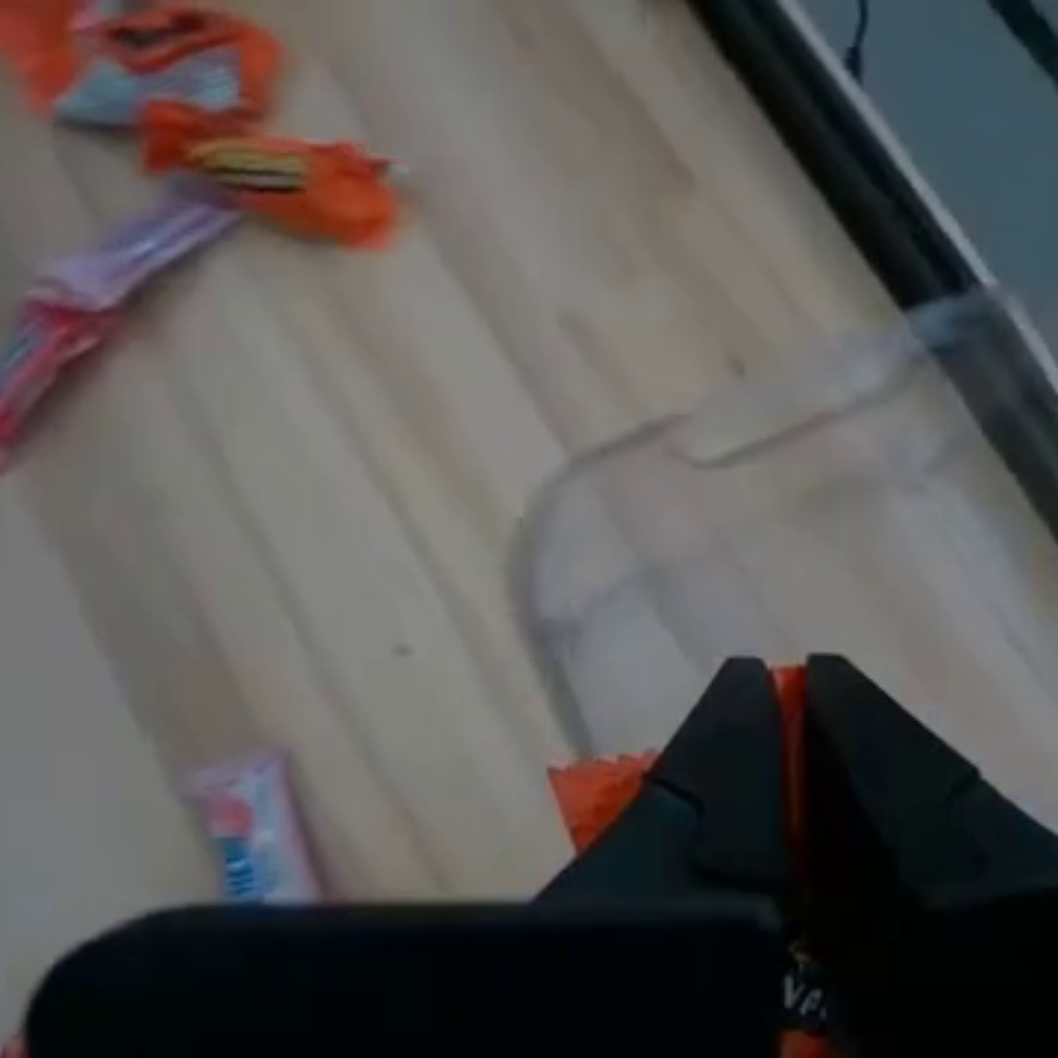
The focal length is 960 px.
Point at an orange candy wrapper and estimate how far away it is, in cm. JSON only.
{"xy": [177, 54], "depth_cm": 29.8}
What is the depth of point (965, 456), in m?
0.32
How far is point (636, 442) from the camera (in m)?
0.31
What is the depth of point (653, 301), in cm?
32.2
